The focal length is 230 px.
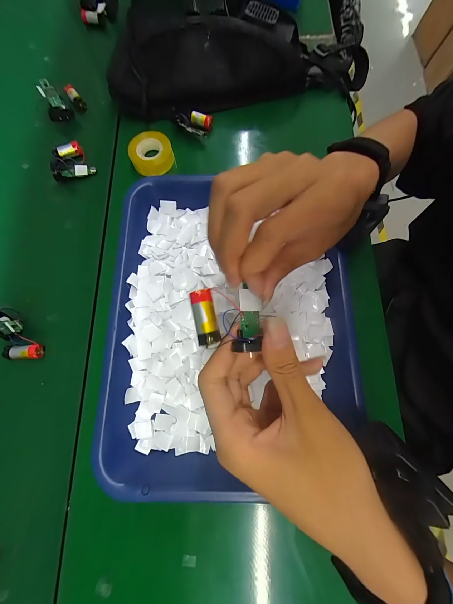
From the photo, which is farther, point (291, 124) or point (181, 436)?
point (291, 124)

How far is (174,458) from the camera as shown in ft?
0.75

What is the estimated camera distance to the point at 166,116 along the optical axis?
330mm

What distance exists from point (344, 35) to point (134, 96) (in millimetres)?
788

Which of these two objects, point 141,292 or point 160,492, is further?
point 141,292

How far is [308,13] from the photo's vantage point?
1.616 ft

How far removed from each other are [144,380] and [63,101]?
0.41m

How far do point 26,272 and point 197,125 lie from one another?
0.32 metres

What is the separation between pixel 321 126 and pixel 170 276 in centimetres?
38.6

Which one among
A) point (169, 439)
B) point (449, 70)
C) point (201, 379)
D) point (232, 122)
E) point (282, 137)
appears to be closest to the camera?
point (201, 379)

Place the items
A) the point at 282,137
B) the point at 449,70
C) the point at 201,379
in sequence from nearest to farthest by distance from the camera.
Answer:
the point at 201,379 → the point at 282,137 → the point at 449,70

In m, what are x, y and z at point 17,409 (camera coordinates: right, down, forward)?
(-0.232, 0.120, 0.257)

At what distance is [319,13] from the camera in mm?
529

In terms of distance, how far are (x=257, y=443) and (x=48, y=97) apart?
1.620 ft

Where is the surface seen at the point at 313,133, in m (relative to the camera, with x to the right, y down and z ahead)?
(0.154, -0.298, 0.410)

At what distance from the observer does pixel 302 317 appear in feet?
0.84

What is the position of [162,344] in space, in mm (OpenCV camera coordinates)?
(-68, 45, 246)

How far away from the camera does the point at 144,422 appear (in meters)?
0.24

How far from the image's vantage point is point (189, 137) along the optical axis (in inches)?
13.36

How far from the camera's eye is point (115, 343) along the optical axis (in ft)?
0.77

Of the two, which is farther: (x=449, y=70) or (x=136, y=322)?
(x=449, y=70)

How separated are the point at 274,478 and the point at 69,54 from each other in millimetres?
706

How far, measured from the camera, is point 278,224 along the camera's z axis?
0.407 feet
